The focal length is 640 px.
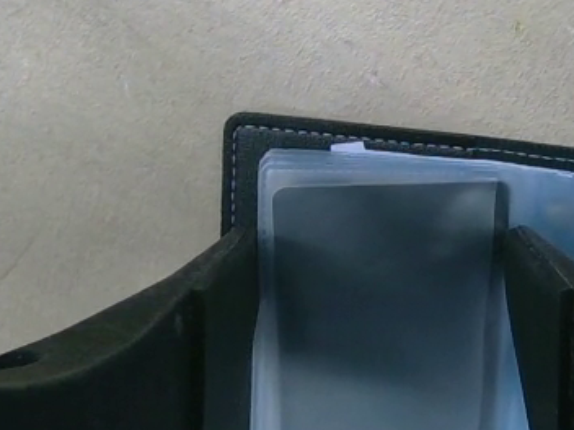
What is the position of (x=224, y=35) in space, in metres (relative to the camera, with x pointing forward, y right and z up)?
(0.149, -0.014, 0.042)

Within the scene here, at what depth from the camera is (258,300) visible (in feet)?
0.47

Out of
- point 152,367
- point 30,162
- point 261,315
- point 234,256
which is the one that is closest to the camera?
point 152,367

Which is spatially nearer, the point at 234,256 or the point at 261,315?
the point at 234,256

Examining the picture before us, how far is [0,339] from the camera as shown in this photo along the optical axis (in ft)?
0.65

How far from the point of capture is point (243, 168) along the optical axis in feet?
0.52

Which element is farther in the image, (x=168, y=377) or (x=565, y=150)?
(x=565, y=150)

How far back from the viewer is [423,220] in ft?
0.47

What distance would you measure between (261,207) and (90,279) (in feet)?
0.20

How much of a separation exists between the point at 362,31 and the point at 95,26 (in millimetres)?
64

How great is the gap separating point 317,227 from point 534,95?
0.06 m

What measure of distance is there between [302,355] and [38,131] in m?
0.09

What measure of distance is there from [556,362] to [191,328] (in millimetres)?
57

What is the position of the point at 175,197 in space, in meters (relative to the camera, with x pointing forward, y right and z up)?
(0.167, -0.027, 0.005)

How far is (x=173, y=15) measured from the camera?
151 millimetres

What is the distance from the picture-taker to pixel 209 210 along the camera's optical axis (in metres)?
0.17

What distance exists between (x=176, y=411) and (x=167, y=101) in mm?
86

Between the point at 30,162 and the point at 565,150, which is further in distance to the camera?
the point at 30,162

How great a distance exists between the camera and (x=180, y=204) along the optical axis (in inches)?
6.59

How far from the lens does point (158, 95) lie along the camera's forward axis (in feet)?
0.52

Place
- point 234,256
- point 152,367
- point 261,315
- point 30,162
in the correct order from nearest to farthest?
point 152,367 < point 234,256 < point 261,315 < point 30,162

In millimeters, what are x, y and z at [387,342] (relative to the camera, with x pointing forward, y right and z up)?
(152, 24, -30)

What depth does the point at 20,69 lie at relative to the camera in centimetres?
16.6
